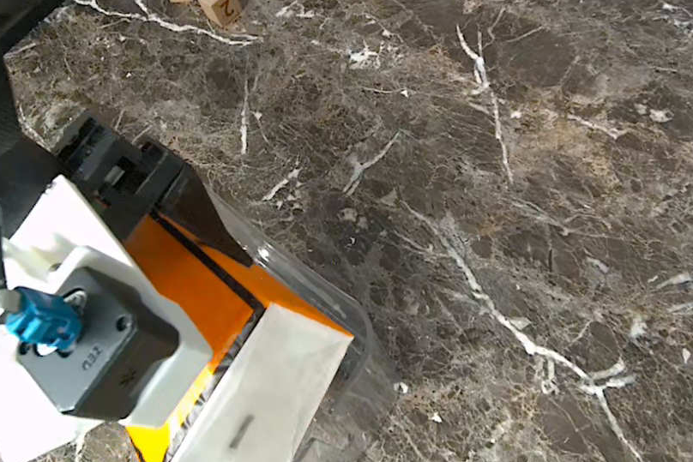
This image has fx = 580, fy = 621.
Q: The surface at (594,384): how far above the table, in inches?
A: Its height is 0.0 inches.
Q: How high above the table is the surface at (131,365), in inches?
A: Its height is 10.0 inches.
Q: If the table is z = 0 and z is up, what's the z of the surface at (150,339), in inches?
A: Its height is 10.0 inches.
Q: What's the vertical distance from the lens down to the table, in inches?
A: It's 15.9 inches up.
